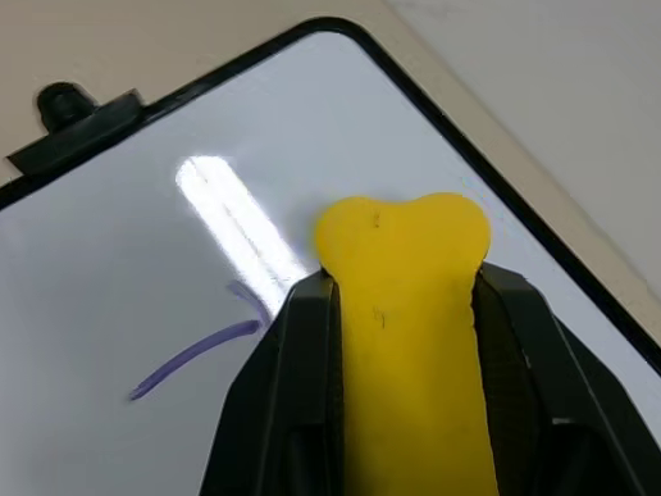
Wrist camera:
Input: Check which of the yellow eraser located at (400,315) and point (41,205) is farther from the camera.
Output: point (41,205)
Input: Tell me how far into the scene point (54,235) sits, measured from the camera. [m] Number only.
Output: 0.115
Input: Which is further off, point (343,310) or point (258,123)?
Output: point (258,123)
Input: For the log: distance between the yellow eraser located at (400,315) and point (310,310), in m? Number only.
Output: 0.020
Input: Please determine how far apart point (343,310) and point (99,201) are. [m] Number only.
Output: 0.064
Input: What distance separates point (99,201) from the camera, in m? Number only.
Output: 0.118
